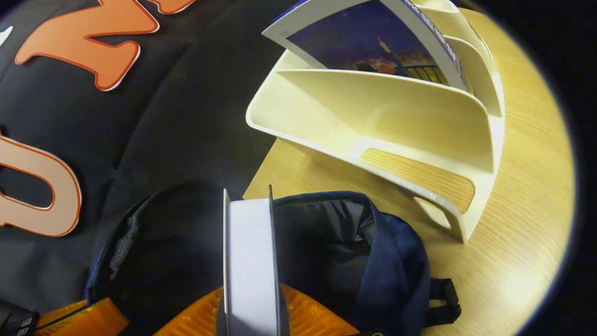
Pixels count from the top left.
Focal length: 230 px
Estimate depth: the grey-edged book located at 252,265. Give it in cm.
~12.2 cm
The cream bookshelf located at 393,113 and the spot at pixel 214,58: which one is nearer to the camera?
The cream bookshelf located at 393,113
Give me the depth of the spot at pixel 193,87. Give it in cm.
~37.7 cm
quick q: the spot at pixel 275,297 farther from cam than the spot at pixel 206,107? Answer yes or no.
No
